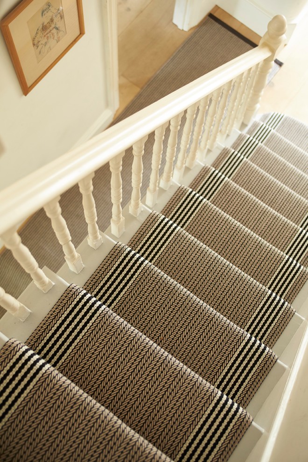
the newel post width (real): 0.08 m
